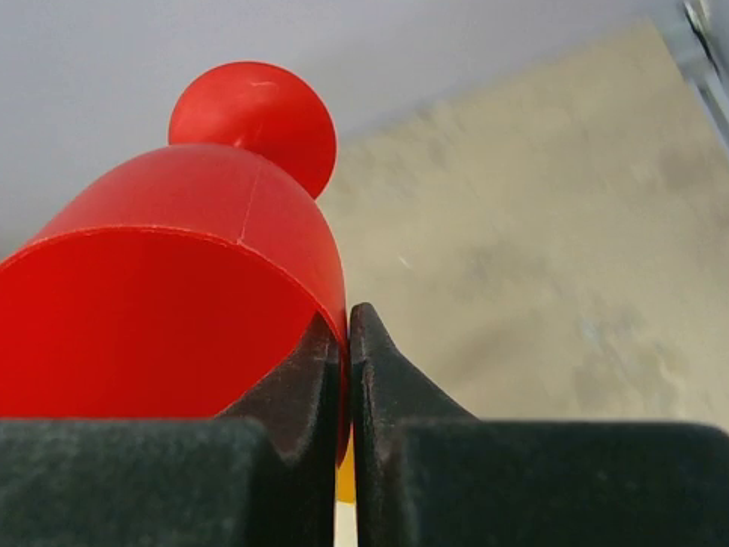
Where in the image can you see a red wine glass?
(160, 290)

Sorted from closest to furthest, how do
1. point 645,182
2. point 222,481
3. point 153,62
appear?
1. point 222,481
2. point 153,62
3. point 645,182

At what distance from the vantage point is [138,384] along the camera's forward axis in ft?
0.527

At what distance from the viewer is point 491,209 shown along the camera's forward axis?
0.541 meters

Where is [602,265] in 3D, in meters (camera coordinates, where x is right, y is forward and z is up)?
(0.200, 0.502, 0.007)

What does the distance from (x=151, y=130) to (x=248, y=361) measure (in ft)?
1.379

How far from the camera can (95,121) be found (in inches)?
19.58

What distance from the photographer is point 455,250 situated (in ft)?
1.783

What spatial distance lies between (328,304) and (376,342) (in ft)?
0.042

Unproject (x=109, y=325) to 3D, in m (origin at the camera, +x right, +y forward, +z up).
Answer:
(-0.068, 0.157, -0.014)

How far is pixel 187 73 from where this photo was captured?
47.1 centimetres

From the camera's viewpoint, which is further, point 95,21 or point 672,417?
point 672,417

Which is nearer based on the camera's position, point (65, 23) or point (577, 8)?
point (65, 23)

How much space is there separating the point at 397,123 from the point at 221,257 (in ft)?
1.476

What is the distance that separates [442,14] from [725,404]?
14.81 inches

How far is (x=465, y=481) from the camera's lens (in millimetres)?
33

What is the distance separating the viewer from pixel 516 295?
0.518 metres

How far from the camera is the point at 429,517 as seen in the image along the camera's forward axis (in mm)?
32
